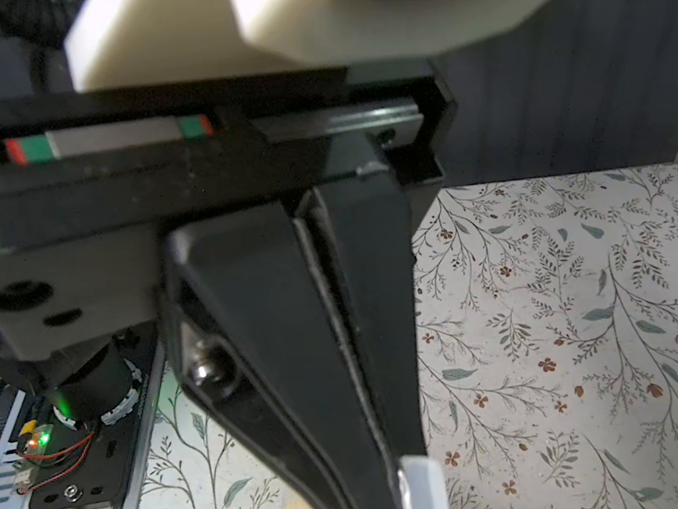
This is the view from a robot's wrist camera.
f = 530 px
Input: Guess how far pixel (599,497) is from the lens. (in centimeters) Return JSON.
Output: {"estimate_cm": 39}
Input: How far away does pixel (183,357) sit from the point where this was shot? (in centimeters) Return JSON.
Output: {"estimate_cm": 13}
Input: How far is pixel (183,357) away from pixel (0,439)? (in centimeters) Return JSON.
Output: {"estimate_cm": 50}
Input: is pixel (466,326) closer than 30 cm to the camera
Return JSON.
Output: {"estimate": false}
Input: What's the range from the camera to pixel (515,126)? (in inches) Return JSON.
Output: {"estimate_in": 28}
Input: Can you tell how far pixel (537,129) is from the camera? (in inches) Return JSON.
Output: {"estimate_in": 28}
